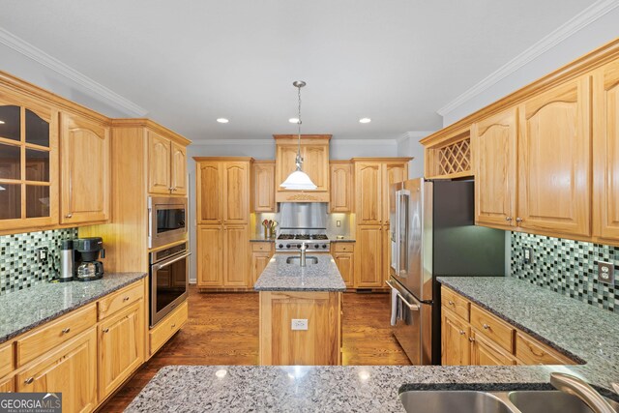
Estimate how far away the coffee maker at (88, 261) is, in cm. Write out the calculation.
Edges: (88, 237), (88, 281)
True span ≈ 34.8 cm
Span in the image = 281 - 237 = 44 px
Focal length ≈ 290 px
Depth = focal length × true span / span in the image = 290 × 34.8 / 44 = 229.4 cm
